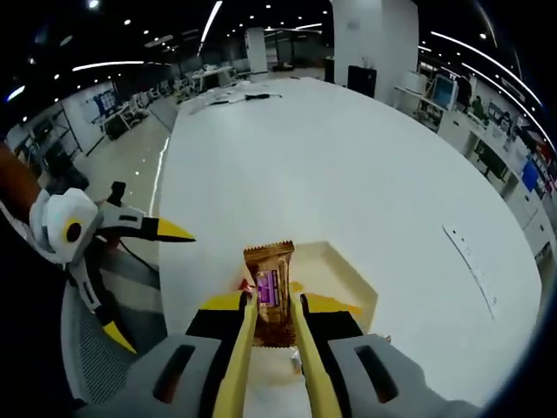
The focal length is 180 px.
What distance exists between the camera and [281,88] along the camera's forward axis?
106.1 centimetres

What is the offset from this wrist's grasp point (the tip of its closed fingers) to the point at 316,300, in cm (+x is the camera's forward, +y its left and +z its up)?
(-3.4, -1.2, 0.6)

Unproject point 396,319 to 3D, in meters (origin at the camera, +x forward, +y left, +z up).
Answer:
(0.201, -0.185, -0.163)

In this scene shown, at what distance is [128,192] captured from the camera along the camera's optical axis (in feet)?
6.666

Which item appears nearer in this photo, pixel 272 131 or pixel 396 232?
pixel 396 232

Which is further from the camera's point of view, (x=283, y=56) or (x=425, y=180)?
(x=283, y=56)

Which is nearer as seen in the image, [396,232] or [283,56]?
[396,232]

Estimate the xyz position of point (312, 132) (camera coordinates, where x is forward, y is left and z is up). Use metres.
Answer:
(0.562, -0.125, 0.265)

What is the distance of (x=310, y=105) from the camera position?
0.757 meters

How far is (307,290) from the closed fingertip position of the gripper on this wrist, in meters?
0.137

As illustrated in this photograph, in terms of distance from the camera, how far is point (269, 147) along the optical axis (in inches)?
20.07

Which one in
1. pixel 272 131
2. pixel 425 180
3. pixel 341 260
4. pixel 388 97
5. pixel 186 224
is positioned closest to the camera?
pixel 341 260

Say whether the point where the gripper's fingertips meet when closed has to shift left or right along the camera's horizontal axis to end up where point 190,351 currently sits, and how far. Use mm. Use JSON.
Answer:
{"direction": "left", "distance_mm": 43}

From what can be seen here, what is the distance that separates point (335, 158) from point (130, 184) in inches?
115.89

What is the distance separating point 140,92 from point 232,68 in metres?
3.032

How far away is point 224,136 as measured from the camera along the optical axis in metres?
0.591

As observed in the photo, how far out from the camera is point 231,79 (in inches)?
160.02

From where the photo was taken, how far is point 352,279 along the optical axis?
234 millimetres

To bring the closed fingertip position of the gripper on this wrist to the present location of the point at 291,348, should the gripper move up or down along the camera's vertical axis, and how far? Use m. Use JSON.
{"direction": "down", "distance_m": 0.118}

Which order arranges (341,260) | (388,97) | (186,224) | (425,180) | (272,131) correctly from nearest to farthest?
(341,260)
(186,224)
(425,180)
(272,131)
(388,97)

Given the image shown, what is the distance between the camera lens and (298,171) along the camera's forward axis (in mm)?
429

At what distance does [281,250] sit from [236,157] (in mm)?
412

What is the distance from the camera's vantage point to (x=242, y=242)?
316mm

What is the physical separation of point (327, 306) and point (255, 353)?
7.16 inches

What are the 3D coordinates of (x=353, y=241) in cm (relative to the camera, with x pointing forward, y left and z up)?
(29.9, -13.7, -5.1)

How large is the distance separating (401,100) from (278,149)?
2.612 meters

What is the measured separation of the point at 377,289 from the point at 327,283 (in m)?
0.085
